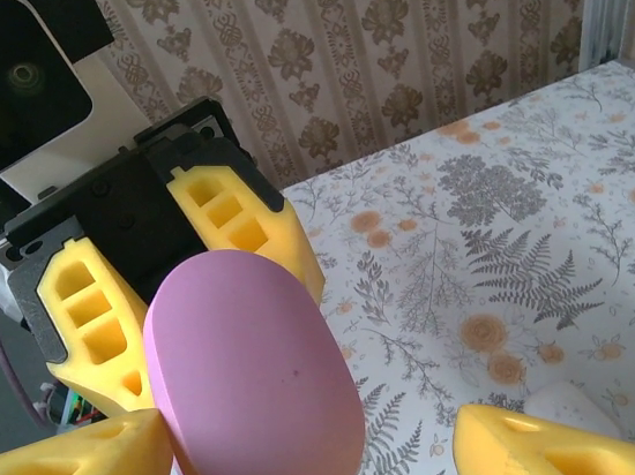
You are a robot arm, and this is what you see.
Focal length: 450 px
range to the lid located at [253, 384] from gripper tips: 1.6cm.
